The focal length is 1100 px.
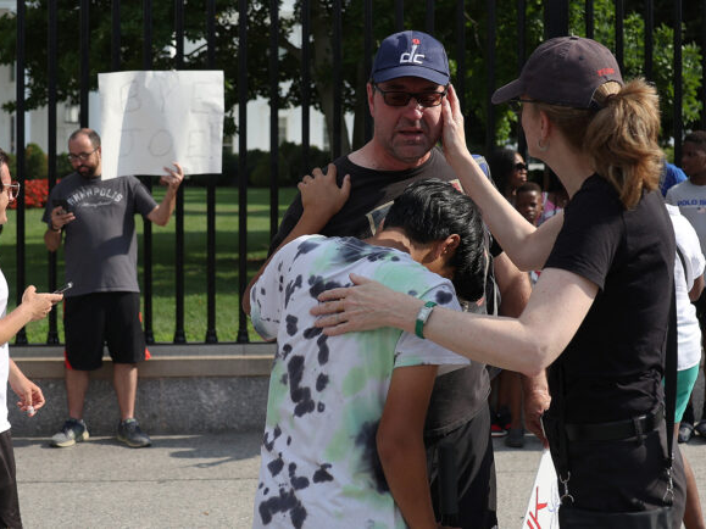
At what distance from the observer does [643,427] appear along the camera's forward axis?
8.37 feet

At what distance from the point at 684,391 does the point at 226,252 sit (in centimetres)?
1443

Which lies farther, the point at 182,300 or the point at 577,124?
the point at 182,300

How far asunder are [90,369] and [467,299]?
158 inches

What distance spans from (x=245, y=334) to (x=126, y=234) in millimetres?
940

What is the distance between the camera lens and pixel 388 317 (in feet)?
7.59

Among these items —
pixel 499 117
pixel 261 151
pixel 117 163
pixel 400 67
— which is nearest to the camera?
pixel 400 67

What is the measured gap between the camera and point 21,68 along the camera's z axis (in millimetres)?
6491

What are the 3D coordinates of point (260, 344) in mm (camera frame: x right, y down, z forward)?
(-568, 489, 6727)

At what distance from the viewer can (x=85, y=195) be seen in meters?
6.58

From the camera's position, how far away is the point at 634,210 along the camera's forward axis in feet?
8.11

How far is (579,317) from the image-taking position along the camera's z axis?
7.77 ft

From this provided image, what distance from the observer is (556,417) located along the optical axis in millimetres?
2625

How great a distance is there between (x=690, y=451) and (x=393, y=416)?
14.4ft

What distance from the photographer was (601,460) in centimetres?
255

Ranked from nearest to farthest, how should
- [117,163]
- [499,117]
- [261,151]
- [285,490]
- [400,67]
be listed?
[285,490], [400,67], [117,163], [499,117], [261,151]

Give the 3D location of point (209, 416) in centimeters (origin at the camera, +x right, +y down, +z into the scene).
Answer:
(-86, 91, 657)

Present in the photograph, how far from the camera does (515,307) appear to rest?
359 centimetres

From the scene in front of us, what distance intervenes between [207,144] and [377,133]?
319 cm

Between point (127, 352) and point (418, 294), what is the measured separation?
4.27m

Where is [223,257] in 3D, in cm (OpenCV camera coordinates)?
(-209, -11, 1772)

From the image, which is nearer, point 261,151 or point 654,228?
point 654,228

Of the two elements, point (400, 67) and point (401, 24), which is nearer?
point (400, 67)
